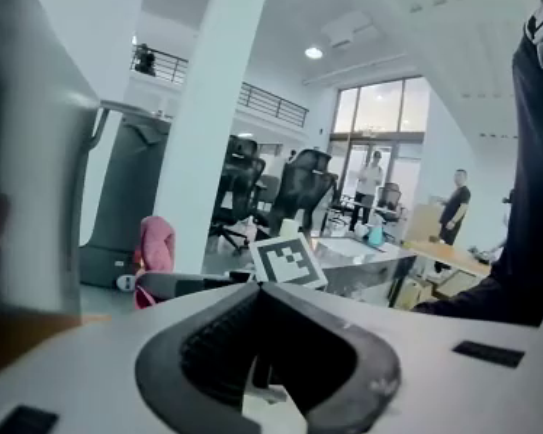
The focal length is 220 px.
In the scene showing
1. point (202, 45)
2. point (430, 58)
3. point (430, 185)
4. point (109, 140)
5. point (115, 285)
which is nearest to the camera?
point (202, 45)

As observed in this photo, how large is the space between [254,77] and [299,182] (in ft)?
20.170

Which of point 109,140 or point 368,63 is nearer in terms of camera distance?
point 109,140

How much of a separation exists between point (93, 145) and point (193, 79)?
2.361 ft

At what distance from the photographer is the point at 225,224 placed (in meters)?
2.257

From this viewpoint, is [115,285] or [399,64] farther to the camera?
[399,64]

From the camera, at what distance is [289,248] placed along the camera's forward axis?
24.6cm

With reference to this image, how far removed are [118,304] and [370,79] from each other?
764.2cm

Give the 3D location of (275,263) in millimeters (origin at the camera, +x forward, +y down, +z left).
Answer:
(234, 49, -4)

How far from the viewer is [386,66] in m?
4.908

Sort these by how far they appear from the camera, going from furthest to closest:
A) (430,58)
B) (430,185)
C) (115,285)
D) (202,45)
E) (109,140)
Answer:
(430,185) → (430,58) → (115,285) → (109,140) → (202,45)

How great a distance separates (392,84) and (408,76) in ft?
1.748

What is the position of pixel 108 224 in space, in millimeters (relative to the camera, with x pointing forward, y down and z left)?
(1044, 73, 900)

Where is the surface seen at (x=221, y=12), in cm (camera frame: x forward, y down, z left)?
(61.7, -80.3, 19.1)

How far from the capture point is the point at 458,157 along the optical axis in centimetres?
395.3

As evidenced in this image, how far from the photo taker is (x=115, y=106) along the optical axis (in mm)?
901

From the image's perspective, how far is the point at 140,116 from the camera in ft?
3.184

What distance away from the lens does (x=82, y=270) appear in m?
1.031

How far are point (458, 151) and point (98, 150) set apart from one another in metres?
6.009

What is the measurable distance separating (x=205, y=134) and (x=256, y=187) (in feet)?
4.540

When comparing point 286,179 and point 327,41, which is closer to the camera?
point 286,179

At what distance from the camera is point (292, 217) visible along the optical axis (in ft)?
6.302

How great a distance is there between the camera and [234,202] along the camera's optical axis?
214.2 cm
